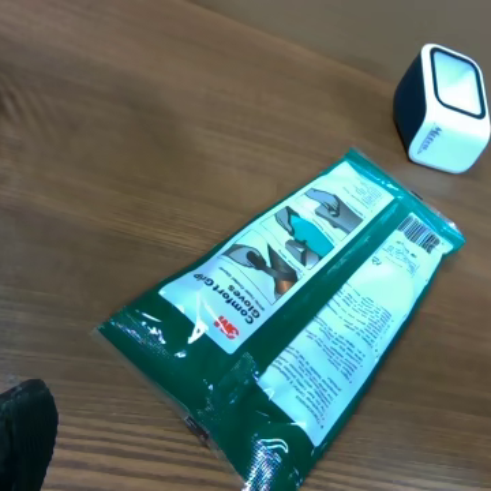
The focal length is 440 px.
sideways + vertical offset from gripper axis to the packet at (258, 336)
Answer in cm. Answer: 1.5 centimeters to the left and 9.4 centimeters down
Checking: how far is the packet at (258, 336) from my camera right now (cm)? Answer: Around 26.8 centimeters
